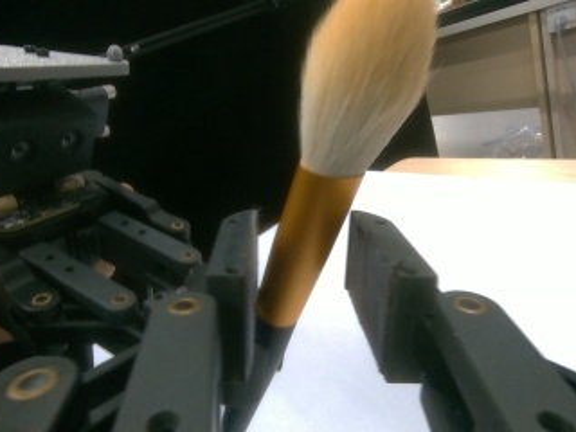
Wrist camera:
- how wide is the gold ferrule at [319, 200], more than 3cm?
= No.
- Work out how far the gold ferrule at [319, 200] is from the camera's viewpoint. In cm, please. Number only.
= 8.4
